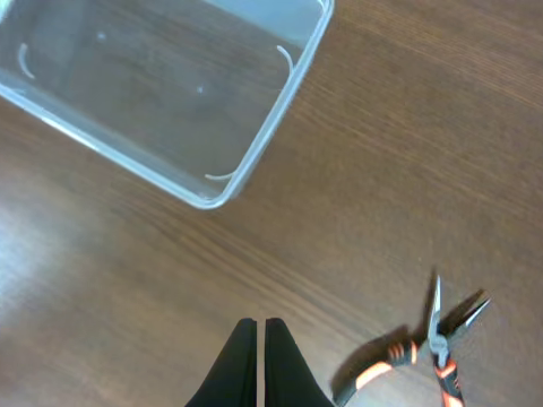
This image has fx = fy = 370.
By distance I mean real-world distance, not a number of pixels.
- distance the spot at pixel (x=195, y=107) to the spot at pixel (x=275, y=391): 33.9 cm
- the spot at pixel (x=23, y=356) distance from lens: 37.1 cm
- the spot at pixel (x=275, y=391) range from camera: 6.1 cm
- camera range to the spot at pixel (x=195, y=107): 36.6 cm
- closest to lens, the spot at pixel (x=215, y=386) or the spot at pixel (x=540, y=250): the spot at pixel (x=215, y=386)
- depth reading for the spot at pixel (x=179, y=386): 35.9 cm
